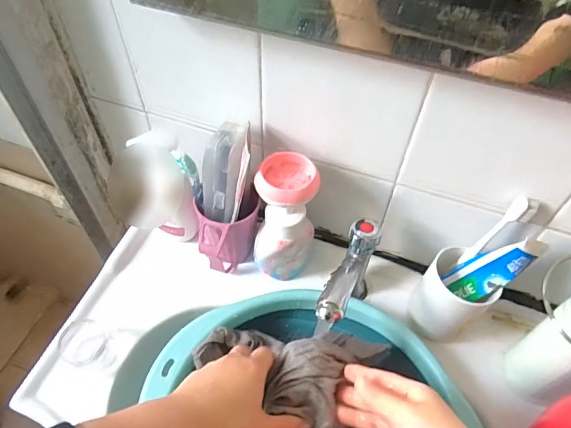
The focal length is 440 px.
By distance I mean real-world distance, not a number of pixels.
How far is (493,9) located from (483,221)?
0.798ft

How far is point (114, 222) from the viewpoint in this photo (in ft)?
2.383

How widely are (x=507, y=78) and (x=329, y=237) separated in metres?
0.295

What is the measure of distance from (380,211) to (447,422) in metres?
0.260

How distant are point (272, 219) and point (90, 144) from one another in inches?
11.36

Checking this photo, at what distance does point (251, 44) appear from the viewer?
405 mm

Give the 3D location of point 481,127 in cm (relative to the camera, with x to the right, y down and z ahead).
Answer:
(17.1, -7.5, 38.4)

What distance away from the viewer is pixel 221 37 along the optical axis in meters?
0.417

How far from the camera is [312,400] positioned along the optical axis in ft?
1.270

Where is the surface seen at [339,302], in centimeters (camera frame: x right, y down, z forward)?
(5.3, 8.6, 42.6)

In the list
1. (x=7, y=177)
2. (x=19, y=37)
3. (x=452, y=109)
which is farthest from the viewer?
(x=7, y=177)

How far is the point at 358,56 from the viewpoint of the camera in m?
0.385

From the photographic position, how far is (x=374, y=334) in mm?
503

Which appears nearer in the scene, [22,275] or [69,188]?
[69,188]

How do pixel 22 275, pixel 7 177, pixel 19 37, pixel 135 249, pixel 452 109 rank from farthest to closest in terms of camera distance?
1. pixel 22 275
2. pixel 7 177
3. pixel 135 249
4. pixel 19 37
5. pixel 452 109

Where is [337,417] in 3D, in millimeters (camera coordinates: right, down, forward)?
(45, 179, 387)

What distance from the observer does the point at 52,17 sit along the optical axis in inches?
18.67

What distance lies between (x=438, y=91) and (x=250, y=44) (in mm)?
173

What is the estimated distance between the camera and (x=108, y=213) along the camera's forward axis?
692 mm

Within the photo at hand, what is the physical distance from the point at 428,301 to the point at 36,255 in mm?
1385

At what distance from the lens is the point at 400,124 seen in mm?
415

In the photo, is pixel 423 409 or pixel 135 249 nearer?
pixel 423 409

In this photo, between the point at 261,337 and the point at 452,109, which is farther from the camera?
the point at 261,337
